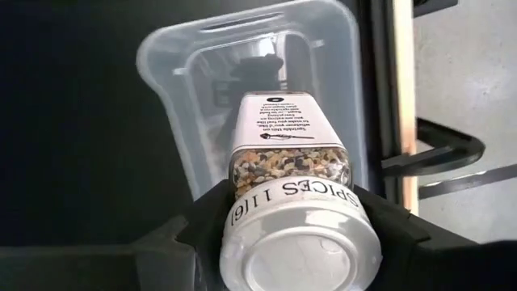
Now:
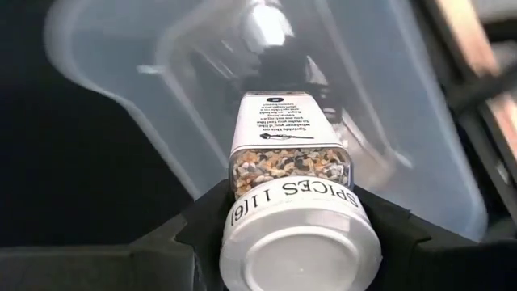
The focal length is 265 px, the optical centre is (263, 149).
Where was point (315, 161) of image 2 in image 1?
moved
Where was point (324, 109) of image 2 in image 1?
hidden
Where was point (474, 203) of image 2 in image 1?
hidden
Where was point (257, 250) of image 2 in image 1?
moved
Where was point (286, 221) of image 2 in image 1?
moved
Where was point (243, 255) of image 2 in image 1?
moved
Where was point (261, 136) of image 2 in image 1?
moved
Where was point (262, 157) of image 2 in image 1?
moved
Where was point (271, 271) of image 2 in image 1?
moved
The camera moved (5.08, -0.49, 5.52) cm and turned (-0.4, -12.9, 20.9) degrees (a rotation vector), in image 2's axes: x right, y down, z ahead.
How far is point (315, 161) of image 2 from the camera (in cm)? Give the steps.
Same point in image 1: it moved, so can't triangulate
Estimated depth ≈ 8.8 cm
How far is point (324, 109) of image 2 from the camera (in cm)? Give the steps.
Same point in image 1: hidden, so can't triangulate
Estimated depth ≈ 19.3 cm
